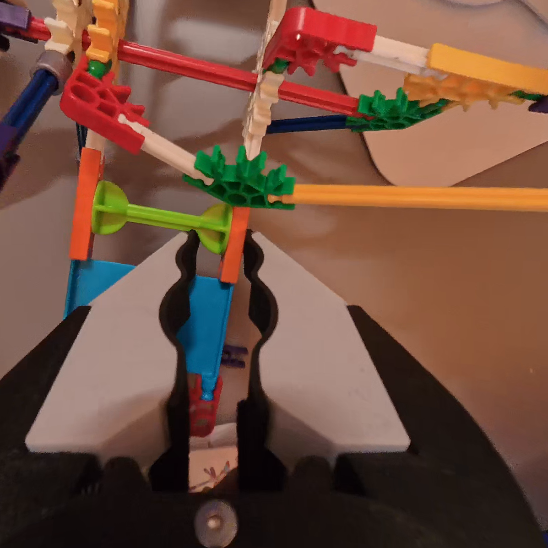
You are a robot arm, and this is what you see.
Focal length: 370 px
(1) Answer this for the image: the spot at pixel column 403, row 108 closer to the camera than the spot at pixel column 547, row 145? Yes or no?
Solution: Yes
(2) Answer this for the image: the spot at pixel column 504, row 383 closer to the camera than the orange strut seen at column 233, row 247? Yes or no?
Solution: No
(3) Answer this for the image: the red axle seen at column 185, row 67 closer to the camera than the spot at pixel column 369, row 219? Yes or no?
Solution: Yes
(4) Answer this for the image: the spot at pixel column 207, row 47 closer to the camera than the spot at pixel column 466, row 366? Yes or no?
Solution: Yes
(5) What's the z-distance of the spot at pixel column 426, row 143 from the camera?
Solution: About 0.200 meters
